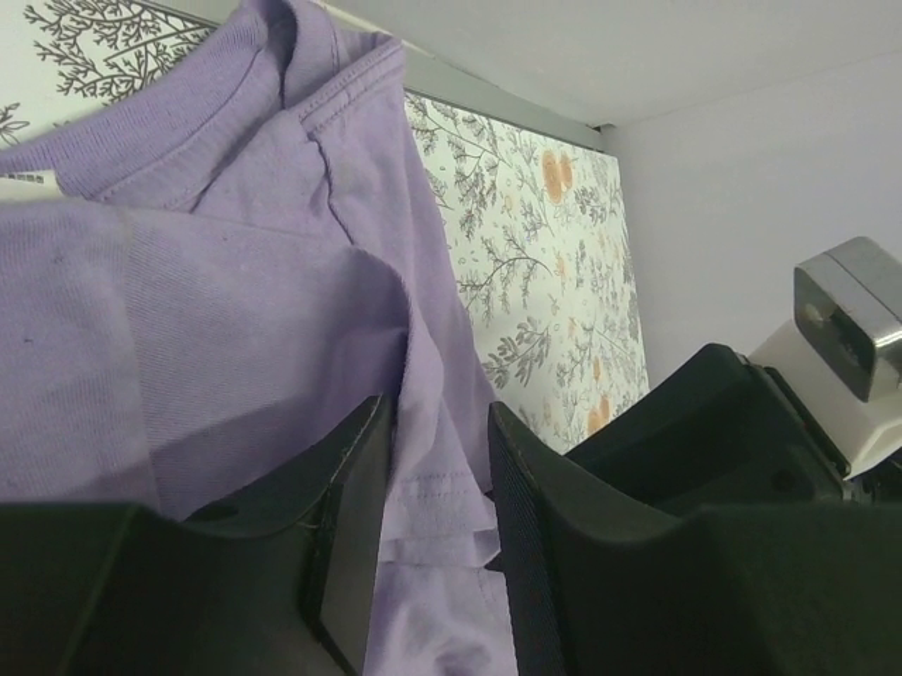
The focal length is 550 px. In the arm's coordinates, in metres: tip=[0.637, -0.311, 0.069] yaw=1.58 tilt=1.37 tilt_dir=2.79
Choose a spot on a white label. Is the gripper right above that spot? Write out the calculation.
White label: pixel (26, 186)
Going straight down, the gripper lands at: (326, 419)
Error right in the image: about -0.089 m
Error up in the image: about 0.031 m
Image right, in the arm's axes = (cos(yaw), sin(yaw)) = (cos(1.58), sin(1.58)) = (-0.009, 1.000)
Image up, in the arm's axes = (-sin(yaw), cos(yaw)) = (-1.000, -0.009)
Move = error right * image right + error up * image up = -0.089 * (-0.009, 1.000) + 0.031 * (-1.000, -0.009) = (-0.030, -0.089) m
Goal = tip + move = (0.637, -0.311) + (-0.030, -0.089) = (0.607, -0.400) m
Distance to move = sqrt((-0.030)^2 + (-0.089)^2) = 0.094 m
Lined up (within 0.02 m)? 0.094 >= 0.02, so no
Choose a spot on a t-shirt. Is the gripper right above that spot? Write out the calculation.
T-shirt: pixel (240, 275)
Going straight down, the gripper lands at: (326, 419)
Error right in the image: about -0.039 m
Error up in the image: about 0.032 m
Image right, in the arm's axes = (cos(yaw), sin(yaw)) = (cos(1.58), sin(1.58)) = (-0.009, 1.000)
Image up, in the arm's axes = (-sin(yaw), cos(yaw)) = (-1.000, -0.009)
Move = error right * image right + error up * image up = -0.039 * (-0.009, 1.000) + 0.032 * (-1.000, -0.009) = (-0.032, -0.039) m
Goal = tip + move = (0.637, -0.311) + (-0.032, -0.039) = (0.605, -0.350) m
Distance to move = sqrt((-0.032)^2 + (-0.039)^2) = 0.050 m
Lined up (within 0.02 m)? 0.050 >= 0.02, so no
